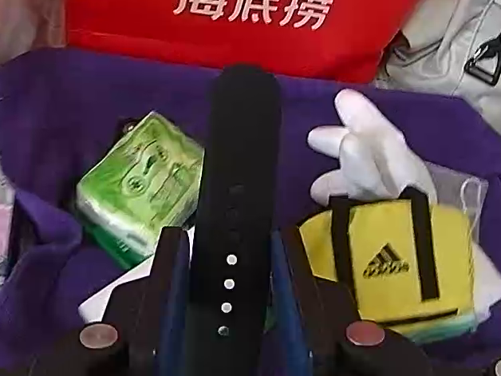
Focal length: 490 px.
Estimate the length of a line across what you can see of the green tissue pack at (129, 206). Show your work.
Physical size ≈ 8.3 cm
Opposite edges: (97, 244), (189, 137)
Apparent size = sqrt((189 - 97)^2 + (244 - 137)^2) = 141 px
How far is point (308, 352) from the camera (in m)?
0.07
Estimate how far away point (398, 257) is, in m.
0.26
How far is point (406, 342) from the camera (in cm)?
7.5
